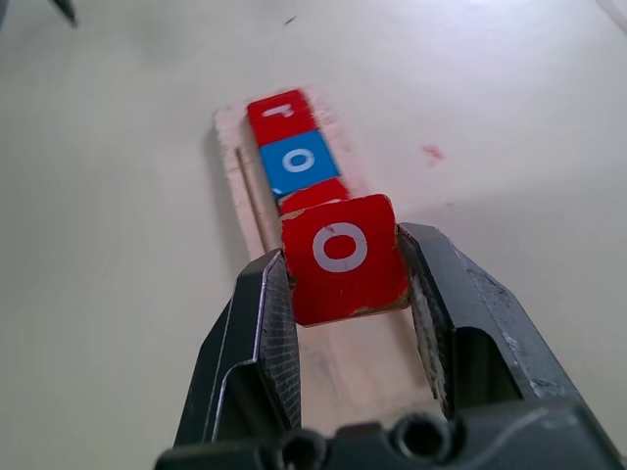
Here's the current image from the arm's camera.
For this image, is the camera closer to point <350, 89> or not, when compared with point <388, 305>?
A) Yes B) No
B
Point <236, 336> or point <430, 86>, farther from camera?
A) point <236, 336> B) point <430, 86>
B
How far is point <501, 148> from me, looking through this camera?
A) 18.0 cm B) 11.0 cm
A
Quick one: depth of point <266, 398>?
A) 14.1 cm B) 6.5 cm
B
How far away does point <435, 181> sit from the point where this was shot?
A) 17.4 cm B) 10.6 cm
A
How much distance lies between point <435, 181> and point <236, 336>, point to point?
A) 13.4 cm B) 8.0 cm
A
